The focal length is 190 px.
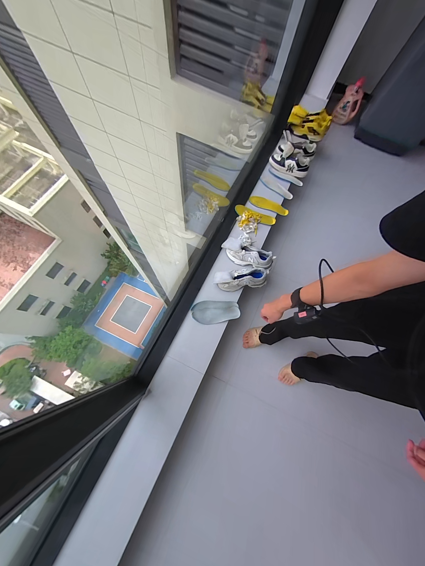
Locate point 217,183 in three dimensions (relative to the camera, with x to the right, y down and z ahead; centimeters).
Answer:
(3.8, -70.5, 138.8)

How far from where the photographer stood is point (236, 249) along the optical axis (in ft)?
3.660

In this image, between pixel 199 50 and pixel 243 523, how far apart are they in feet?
11.839

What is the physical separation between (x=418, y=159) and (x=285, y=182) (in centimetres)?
151.9

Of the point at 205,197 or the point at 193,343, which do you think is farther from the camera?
the point at 205,197

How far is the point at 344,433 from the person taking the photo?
1.146 metres

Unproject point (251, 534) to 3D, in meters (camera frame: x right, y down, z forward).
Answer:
(0.219, 1.392, 1.048)

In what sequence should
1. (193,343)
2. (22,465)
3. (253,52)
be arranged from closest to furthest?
(22,465) < (193,343) < (253,52)

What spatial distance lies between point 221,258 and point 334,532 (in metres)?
1.779

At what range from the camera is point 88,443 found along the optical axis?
43.7 cm

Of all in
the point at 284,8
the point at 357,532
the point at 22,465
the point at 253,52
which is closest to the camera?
the point at 22,465

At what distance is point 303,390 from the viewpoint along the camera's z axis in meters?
1.271

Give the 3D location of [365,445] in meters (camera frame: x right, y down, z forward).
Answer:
(0.902, 0.958, 1.116)

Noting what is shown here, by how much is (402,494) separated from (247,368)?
1.221 meters

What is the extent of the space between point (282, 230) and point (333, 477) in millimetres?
1746

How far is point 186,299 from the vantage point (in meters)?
1.065

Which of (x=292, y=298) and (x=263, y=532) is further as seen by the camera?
(x=263, y=532)

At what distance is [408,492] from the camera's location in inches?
46.99

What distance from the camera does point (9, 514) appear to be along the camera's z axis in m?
0.251

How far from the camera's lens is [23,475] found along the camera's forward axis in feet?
0.941

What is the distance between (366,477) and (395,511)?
0.602 feet

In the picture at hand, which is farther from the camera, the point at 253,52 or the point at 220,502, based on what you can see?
the point at 253,52

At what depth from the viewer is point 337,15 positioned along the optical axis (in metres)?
1.563
